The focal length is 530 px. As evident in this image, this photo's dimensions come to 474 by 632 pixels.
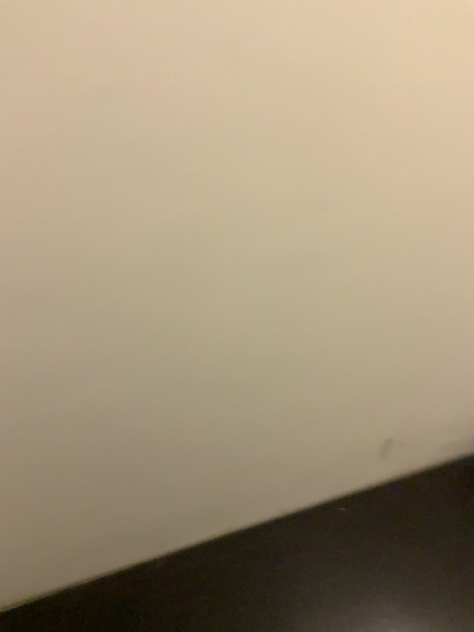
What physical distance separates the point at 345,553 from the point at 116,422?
0.64m

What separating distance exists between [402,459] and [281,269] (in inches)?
28.7

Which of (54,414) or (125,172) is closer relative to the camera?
(125,172)

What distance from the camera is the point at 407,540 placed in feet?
3.85

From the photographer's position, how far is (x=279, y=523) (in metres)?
1.23

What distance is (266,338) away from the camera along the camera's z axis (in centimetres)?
82

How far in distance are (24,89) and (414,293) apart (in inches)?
25.0

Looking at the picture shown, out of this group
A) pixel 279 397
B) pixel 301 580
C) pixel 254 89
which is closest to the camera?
pixel 254 89

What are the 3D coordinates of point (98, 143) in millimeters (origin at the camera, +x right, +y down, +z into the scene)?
(-142, -172, 550)

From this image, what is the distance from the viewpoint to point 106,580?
46.1 inches

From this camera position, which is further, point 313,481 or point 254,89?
point 313,481

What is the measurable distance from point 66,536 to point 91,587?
0.21 metres

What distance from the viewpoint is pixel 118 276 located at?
2.19 ft

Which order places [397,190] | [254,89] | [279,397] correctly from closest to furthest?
[254,89] < [397,190] < [279,397]

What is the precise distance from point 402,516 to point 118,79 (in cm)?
110

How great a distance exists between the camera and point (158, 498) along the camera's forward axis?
1048mm

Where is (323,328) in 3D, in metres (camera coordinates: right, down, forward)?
(0.14, 0.03, 0.85)

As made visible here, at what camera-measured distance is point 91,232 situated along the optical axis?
24.3 inches

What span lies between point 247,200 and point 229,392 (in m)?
0.36

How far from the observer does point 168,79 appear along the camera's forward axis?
1.73 ft

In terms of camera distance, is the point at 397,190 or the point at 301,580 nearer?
the point at 397,190

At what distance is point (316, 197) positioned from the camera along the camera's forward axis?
2.22ft

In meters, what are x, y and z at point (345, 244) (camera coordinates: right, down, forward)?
(0.15, -0.09, 0.74)
